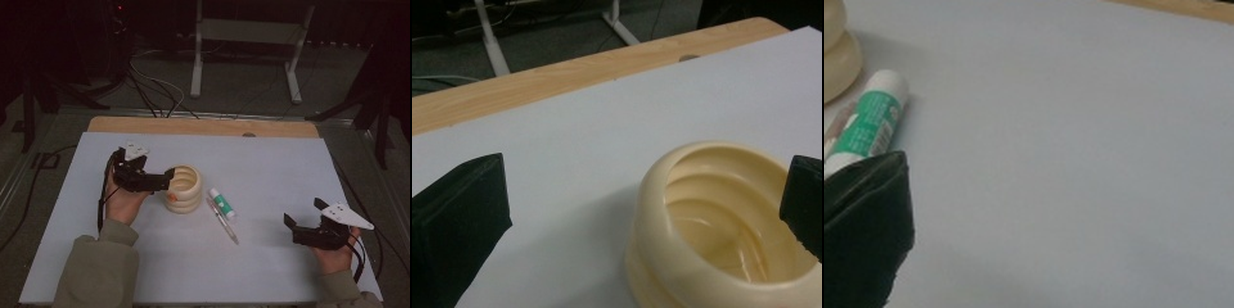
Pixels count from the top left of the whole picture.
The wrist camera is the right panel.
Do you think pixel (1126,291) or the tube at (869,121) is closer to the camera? pixel (1126,291)
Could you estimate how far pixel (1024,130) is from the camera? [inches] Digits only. 10.4
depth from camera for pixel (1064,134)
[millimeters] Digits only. 258
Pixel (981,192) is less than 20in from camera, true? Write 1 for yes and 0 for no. 1
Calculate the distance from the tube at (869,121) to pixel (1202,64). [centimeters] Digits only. 23.3
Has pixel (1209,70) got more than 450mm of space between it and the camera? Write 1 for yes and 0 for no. 0
